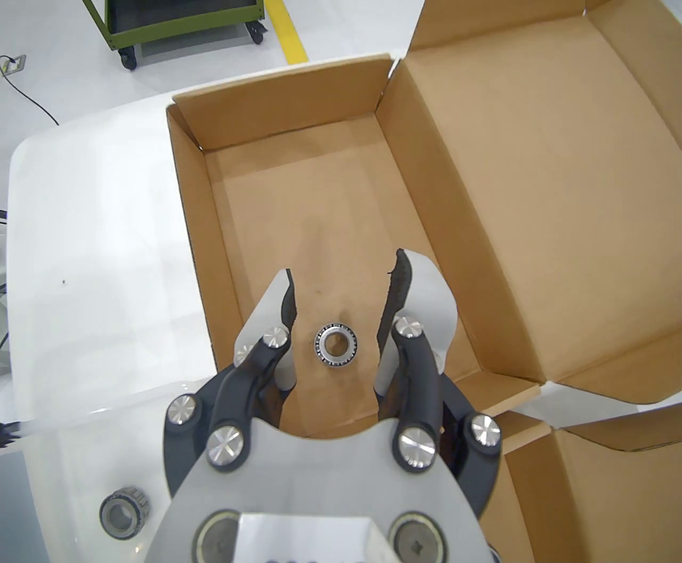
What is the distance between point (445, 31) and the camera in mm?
217

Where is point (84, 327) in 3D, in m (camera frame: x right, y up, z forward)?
(-0.233, -0.056, 0.228)

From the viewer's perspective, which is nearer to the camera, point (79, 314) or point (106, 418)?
point (106, 418)

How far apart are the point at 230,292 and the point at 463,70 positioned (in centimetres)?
29.0

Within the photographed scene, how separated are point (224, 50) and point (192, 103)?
1.232 metres

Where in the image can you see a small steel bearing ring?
[337,344]

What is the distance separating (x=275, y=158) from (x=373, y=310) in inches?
7.34

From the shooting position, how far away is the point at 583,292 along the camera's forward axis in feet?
0.571

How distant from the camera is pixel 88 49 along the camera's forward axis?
1.049 m

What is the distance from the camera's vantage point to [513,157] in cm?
19.9

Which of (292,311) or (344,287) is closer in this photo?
(292,311)

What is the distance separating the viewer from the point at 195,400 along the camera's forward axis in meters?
0.071

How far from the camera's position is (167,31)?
951 millimetres

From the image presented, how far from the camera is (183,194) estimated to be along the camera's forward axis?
0.194m

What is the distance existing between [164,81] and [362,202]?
1.271 metres

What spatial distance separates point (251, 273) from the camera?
24.1 centimetres

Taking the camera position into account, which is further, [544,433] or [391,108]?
[391,108]

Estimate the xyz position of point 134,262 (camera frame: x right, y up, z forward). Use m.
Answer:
(-0.193, 0.006, 0.245)
